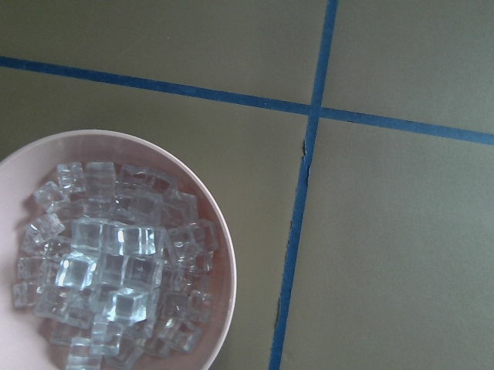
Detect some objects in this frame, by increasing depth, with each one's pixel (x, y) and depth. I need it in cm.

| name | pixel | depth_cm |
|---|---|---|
| pink bowl | [22, 344] | 28.0 |
| clear plastic cube | [141, 273] | 28.2 |
| clear plastic cube | [110, 268] | 28.2 |
| clear plastic cube | [125, 305] | 28.3 |
| clear plastic cube | [128, 240] | 28.4 |
| clear plastic cube | [76, 270] | 28.5 |
| clear plastic cube | [199, 304] | 28.6 |
| clear plastic cube | [106, 335] | 28.7 |
| clear plastic cube | [87, 233] | 28.7 |
| clear plastic cube | [53, 303] | 28.8 |
| clear plastic cube | [145, 206] | 28.9 |
| clear plastic cube | [180, 208] | 29.0 |
| clear plastic cube | [25, 294] | 29.2 |
| clear plastic cube | [62, 334] | 29.3 |
| clear plastic cube | [70, 176] | 29.3 |
| clear plastic cube | [49, 195] | 29.4 |
| clear plastic cube | [100, 176] | 29.6 |

